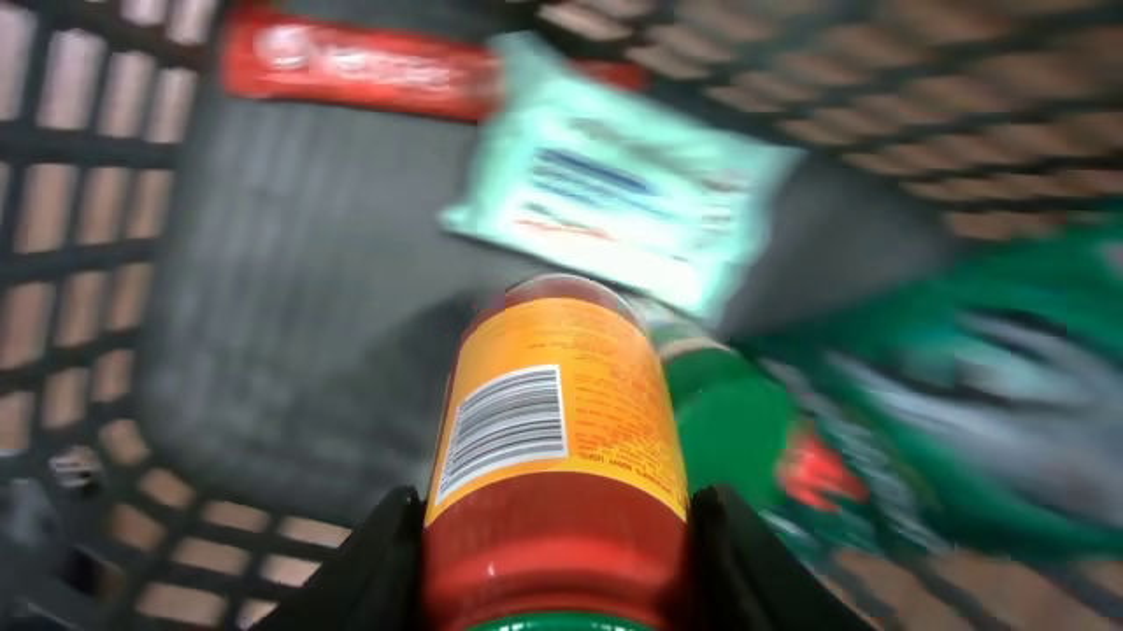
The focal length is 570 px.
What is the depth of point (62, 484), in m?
0.19
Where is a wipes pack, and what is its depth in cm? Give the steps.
Location: (618, 190)
Opposite edges: (483, 130), (767, 228)
Span in the image = √((767 − 483)² + (228 − 130)²) = 300 px
Physical span ≈ 12.8 cm
Depth = focal length × physical span / span in the image = 570 × 12.8 / 300 = 24.3 cm
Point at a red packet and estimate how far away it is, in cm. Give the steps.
Location: (293, 58)
Opposite edges: (226, 47), (498, 85)
Span in the image = √((498 − 226)² + (85 − 47)²) = 275 px
Physical span ≈ 9.8 cm
Depth = focal length × physical span / span in the image = 570 × 9.8 / 275 = 20.3 cm
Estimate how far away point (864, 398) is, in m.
0.23
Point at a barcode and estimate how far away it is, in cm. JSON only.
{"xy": [509, 426], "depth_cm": 8.7}
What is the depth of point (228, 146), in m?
0.22
